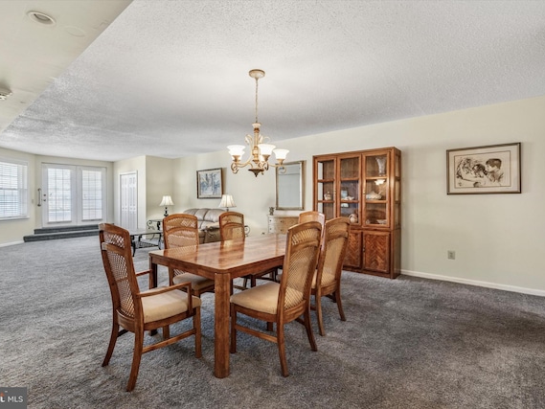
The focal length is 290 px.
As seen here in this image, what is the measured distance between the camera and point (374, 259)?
4.39 m

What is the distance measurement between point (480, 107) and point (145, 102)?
4.34m

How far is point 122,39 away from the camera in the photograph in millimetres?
2225

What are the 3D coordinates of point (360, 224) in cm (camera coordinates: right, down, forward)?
(134, 31, 453)

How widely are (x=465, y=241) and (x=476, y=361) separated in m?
2.32

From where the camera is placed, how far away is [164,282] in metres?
3.97

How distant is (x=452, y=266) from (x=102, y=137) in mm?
6466

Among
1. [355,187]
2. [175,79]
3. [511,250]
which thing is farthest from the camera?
[355,187]

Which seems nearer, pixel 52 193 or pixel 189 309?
pixel 189 309

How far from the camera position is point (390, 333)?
2533mm

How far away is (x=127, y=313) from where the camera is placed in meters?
1.87

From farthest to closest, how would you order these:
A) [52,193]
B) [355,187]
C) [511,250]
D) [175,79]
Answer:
[52,193], [355,187], [511,250], [175,79]

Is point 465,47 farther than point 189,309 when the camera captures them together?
Yes

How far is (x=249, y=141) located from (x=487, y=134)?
10.2 ft

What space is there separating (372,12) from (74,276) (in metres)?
4.89

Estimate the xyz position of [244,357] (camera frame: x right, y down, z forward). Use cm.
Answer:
(-20, 111, 214)

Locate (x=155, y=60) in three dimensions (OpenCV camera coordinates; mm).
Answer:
(-1030, -1264, 2571)

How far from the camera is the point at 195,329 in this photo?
210cm

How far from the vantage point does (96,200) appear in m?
9.25

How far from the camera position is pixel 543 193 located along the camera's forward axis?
3.54m

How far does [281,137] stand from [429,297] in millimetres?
3734

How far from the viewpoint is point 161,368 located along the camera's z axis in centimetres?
200

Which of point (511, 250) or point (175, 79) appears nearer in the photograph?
point (175, 79)
